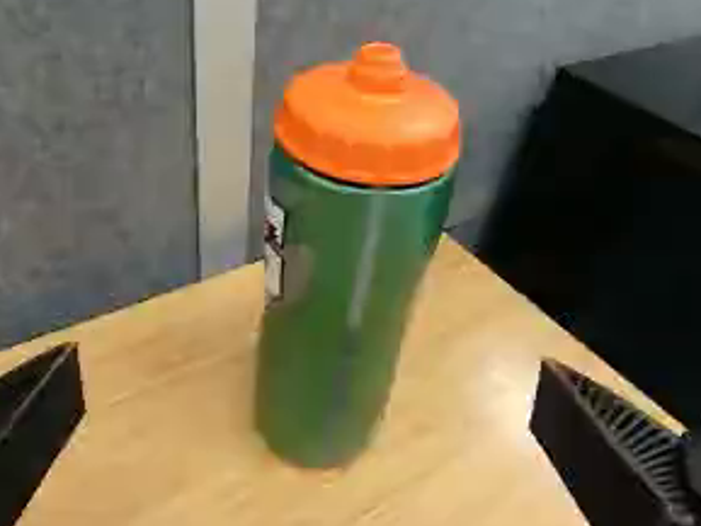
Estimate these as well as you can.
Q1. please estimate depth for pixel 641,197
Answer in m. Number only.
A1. 0.536

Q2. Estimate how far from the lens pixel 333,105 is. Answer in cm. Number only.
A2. 20.0

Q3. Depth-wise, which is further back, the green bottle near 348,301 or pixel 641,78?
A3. pixel 641,78

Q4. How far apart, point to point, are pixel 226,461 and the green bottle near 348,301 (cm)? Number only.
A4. 13.7

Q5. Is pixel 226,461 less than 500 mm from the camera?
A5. yes

